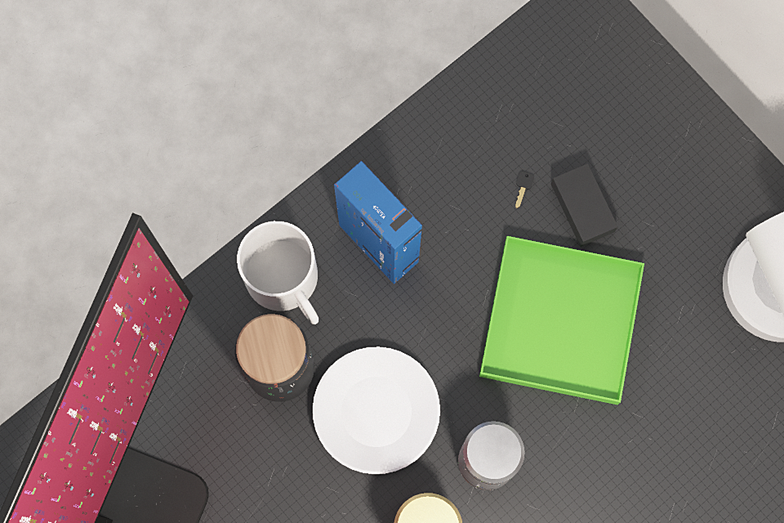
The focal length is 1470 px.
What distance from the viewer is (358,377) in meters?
1.710

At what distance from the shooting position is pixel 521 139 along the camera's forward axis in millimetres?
1780

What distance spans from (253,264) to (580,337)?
394 mm

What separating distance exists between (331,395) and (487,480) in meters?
0.228

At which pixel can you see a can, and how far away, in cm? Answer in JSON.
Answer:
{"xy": [491, 455], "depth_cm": 157.5}

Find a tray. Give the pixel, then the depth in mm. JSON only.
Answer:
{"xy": [562, 320], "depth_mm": 1728}

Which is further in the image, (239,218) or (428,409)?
(239,218)

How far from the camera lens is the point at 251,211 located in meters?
2.692

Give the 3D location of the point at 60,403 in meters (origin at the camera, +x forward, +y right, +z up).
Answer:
(1.226, -0.276, -0.118)

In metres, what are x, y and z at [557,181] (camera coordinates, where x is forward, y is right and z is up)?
(1.742, 0.196, 0.095)

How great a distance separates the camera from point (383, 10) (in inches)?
109.42

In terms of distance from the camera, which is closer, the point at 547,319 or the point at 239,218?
the point at 547,319

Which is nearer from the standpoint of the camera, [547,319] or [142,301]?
[142,301]

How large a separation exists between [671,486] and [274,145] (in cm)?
125.4

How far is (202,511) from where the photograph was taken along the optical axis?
167.5 centimetres

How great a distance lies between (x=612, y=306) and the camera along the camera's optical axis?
5.684ft

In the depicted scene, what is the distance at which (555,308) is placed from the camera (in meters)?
1.732

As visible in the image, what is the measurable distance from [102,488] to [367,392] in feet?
1.133

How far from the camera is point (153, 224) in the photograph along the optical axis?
268.6cm
